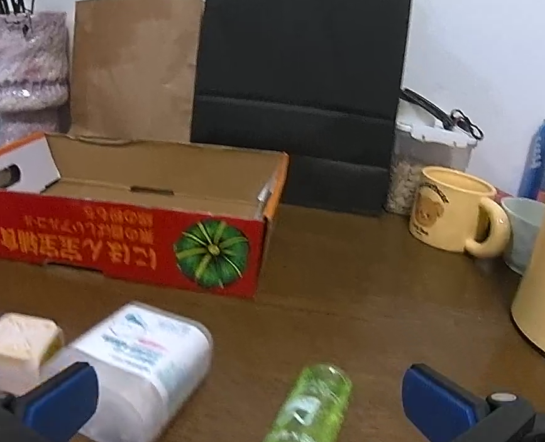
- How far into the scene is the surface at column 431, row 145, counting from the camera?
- The depth is 571 millimeters.
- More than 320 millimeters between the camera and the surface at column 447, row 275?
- yes
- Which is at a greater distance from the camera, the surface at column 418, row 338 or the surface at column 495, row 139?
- The farther one is the surface at column 495, row 139.
